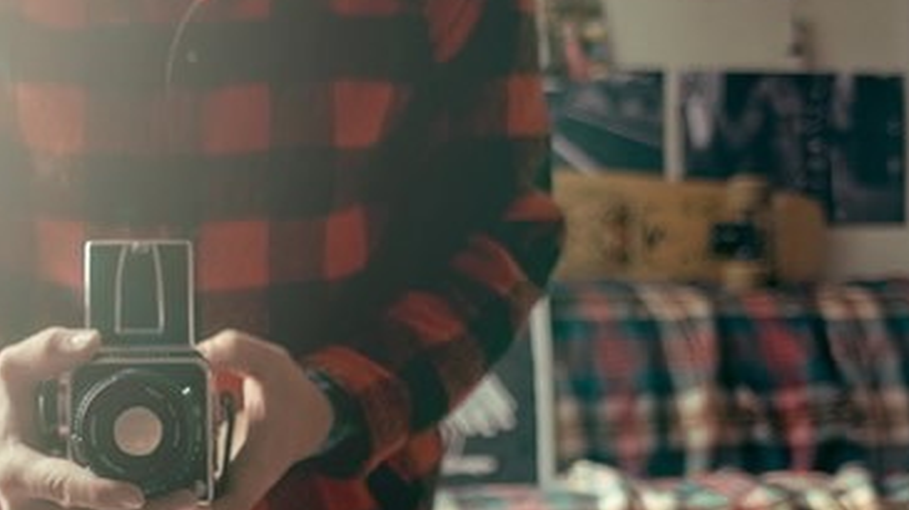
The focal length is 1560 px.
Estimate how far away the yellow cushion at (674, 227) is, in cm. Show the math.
Edge pixels: (566, 226), (828, 233)
Real span ≈ 31.5 cm
Span in pixels = √((828 − 566)² + (233 − 226)²) = 262 px
Depth = focal length × real span ÷ span in pixels = 1560 × 31.5 ÷ 262 = 187.6 cm
